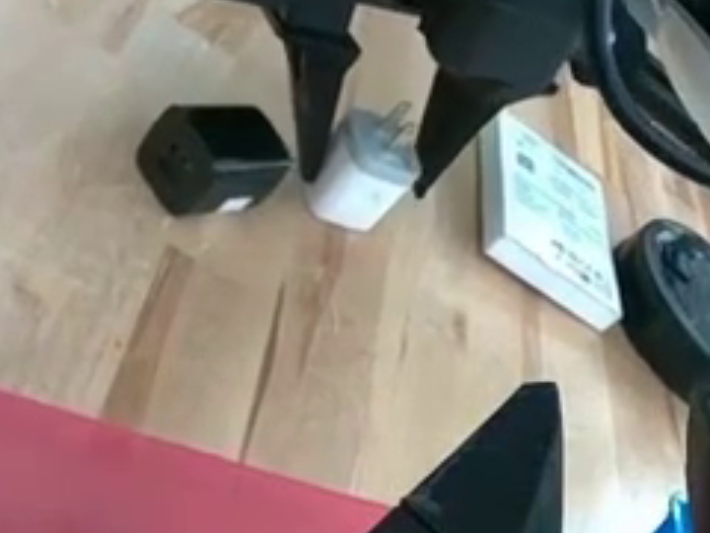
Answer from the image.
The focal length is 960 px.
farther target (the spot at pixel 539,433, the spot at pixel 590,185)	The spot at pixel 590,185
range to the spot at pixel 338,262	402 mm
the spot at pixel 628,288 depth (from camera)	515 mm
